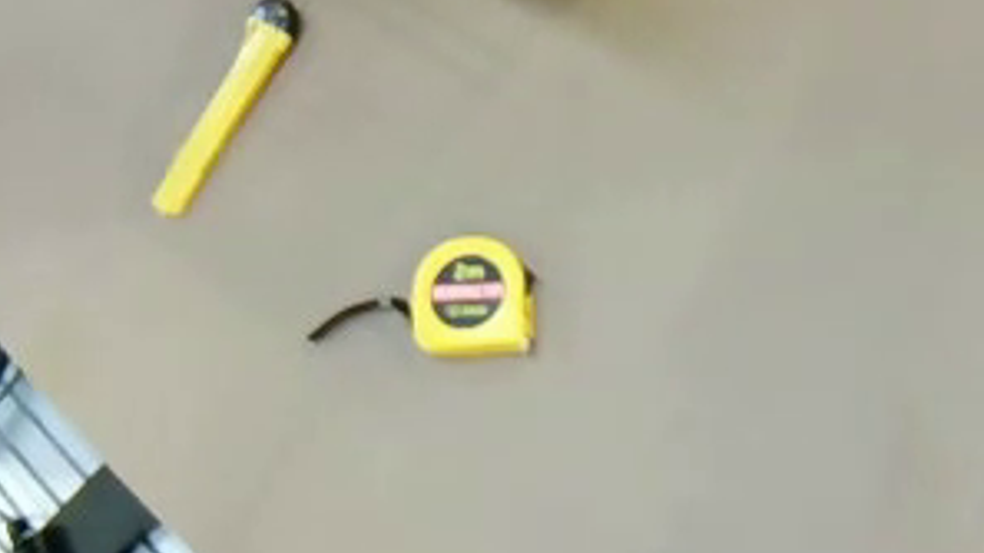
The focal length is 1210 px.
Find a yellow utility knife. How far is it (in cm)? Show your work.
Position in the image: (270, 31)
Endpoints: (174, 213), (286, 2)
Size in the image = √((286 - 174)² + (213 - 2)²) = 239 px
Physical size ≈ 13.9 cm
Depth = focal length × physical size / size in the image = 1210 × 13.9 / 239 = 70.4 cm
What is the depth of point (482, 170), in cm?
63.4
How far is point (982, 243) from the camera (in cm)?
56.7
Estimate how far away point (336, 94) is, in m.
0.67
